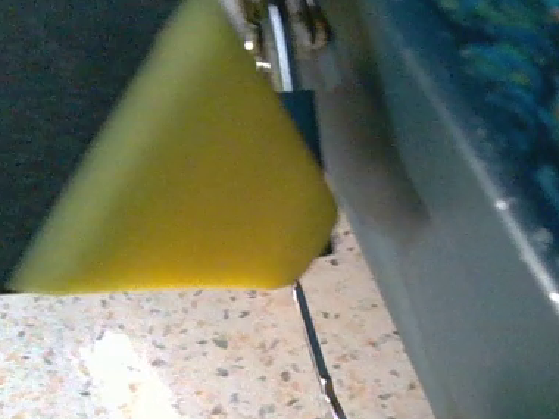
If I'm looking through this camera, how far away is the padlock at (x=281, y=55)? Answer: Approximately 8.6 cm.
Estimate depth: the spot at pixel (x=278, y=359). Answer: Approximately 15.1 cm.
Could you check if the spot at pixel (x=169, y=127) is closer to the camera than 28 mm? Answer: No.
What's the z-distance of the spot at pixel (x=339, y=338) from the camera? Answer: Approximately 14.8 cm.
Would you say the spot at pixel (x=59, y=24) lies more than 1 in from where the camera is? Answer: Yes.
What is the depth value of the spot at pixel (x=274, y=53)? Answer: I'd estimate 8.7 cm.
